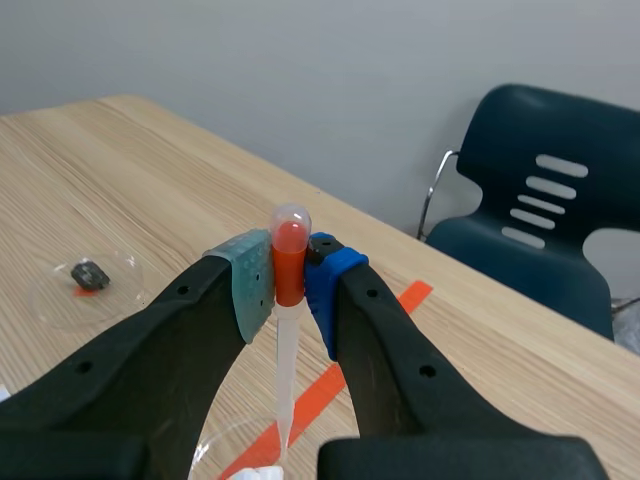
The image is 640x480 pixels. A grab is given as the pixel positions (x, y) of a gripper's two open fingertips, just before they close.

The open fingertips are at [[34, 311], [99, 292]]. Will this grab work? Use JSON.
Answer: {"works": false, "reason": "slips"}

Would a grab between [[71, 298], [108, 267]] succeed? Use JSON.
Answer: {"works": true}

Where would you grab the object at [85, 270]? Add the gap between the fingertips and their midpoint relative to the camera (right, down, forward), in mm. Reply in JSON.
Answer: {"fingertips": [[74, 296], [105, 268]], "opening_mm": 39, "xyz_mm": [-214, 40, 352]}

